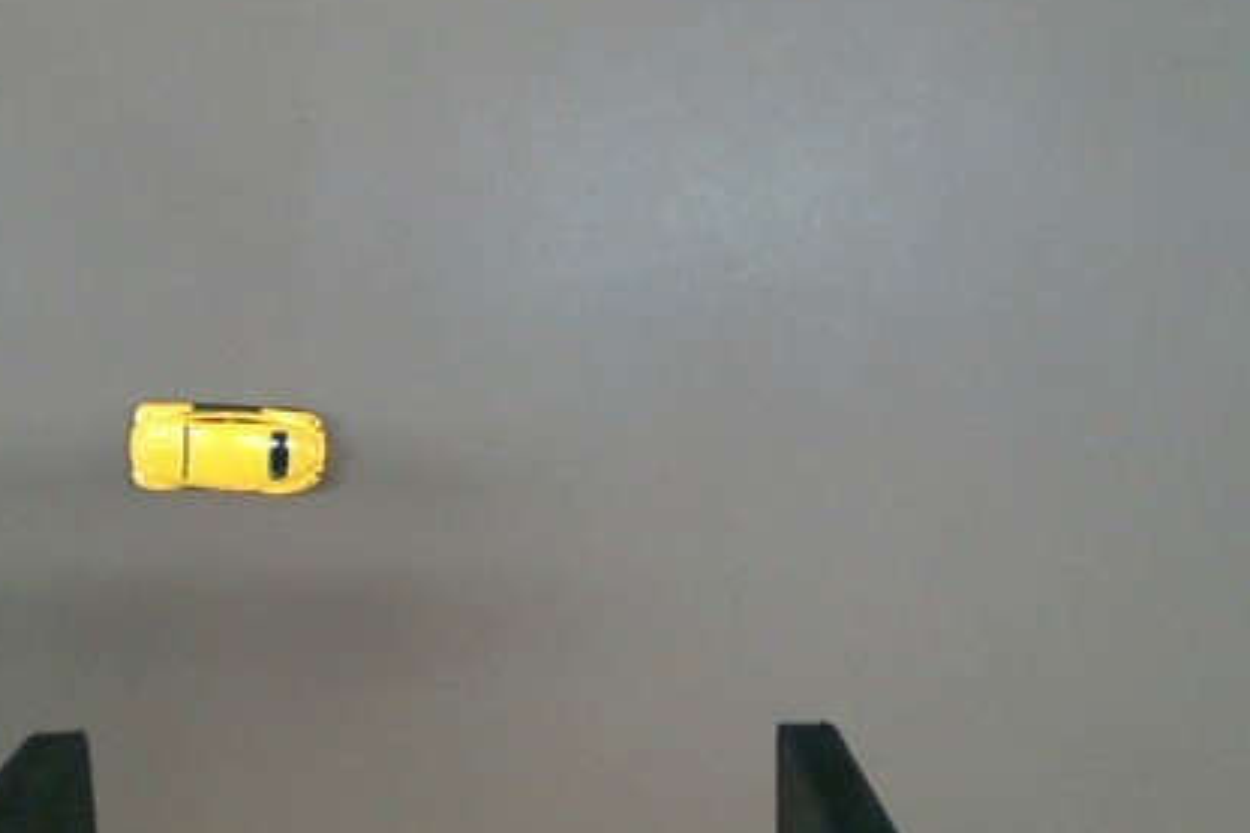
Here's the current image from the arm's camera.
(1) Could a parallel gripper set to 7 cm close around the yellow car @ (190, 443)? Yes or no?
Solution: Yes.
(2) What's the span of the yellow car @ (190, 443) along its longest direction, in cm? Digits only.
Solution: 10.4
